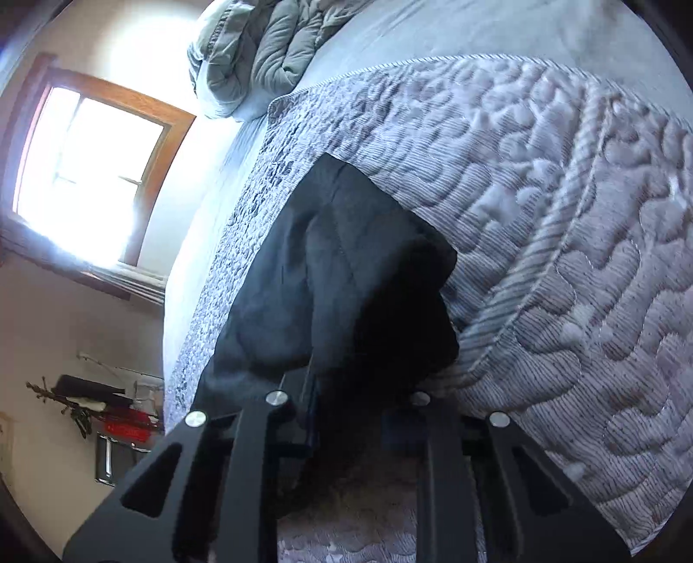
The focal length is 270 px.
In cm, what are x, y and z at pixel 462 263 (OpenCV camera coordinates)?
(5.6, -1.0, 12.3)

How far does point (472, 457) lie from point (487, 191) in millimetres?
122

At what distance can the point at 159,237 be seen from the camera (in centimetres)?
172.0

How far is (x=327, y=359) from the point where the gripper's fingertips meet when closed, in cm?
3.5

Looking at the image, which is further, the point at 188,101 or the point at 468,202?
the point at 188,101

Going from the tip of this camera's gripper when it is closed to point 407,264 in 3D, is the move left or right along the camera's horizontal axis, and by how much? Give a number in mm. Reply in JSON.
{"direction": "right", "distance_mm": 18}

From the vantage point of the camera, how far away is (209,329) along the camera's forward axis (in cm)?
47.6

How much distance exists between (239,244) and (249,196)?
0.419 ft

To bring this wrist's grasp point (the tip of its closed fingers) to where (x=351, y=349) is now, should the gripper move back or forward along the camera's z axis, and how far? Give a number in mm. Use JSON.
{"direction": "back", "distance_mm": 36}

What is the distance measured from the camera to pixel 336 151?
0.822ft

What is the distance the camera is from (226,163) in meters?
1.065

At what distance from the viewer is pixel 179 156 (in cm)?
149.7

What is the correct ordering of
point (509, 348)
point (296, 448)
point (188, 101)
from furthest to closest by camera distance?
point (188, 101) > point (509, 348) > point (296, 448)

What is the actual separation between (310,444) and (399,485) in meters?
0.086

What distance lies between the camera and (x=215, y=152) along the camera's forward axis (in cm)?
158.8

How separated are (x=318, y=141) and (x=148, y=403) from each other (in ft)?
9.112

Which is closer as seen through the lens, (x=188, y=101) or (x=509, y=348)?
(x=509, y=348)

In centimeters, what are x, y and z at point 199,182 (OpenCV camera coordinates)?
(-110.9, -76.0, 165.4)

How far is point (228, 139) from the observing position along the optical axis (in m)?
1.576

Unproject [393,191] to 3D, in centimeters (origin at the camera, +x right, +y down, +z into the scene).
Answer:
(2.9, -6.1, 16.6)

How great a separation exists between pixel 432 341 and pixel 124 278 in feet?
7.789

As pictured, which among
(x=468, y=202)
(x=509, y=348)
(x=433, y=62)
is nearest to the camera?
(x=509, y=348)

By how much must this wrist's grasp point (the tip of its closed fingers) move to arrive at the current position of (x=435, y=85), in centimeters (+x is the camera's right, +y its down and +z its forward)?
(6.8, -19.6, 3.1)

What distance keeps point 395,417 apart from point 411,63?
0.974 ft

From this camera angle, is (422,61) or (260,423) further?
(422,61)

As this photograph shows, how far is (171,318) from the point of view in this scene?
109.4 centimetres

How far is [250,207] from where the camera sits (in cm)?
48.2
